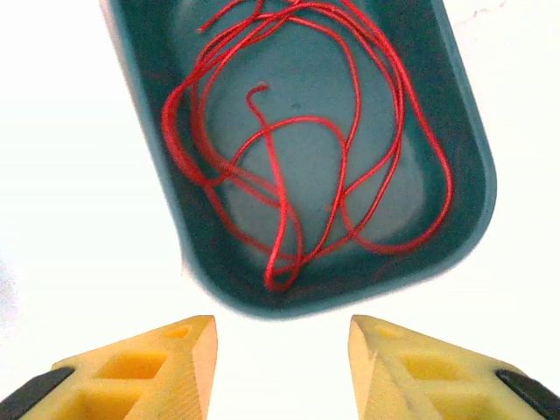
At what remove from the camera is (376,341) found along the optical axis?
75mm

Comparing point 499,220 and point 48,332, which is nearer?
point 499,220

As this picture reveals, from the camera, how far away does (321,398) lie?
0.241 m

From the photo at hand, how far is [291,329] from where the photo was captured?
243 mm

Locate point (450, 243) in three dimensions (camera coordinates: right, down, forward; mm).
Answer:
(91, 18, 180)

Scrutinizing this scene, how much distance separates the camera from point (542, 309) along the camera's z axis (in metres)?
0.227

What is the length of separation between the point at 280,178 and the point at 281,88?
2.51 inches

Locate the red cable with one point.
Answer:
(297, 122)

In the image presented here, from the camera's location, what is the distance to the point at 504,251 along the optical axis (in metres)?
0.229

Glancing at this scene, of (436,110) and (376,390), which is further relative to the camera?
(436,110)

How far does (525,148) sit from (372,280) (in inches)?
5.73

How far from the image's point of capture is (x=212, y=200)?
0.223m

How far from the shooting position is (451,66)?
0.170 meters

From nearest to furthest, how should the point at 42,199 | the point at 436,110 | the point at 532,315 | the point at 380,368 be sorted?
the point at 380,368 < the point at 436,110 < the point at 532,315 < the point at 42,199

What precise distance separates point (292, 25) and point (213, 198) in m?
0.133

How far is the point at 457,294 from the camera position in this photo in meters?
0.232

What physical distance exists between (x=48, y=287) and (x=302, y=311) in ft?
0.652

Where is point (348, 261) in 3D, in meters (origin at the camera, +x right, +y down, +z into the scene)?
(0.047, 0.034, 0.230)
